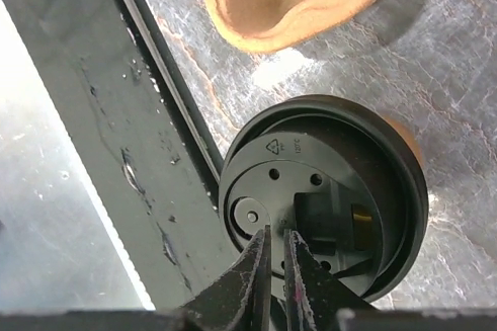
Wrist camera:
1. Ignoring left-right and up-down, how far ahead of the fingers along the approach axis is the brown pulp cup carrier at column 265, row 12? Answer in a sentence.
Measured along the approach axis, the fingertips are short of the brown pulp cup carrier at column 265, row 12 by 14.1 centimeters.
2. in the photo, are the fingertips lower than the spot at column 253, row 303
No.
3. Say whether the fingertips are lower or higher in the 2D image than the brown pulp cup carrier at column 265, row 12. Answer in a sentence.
The fingertips are lower in the 2D image.
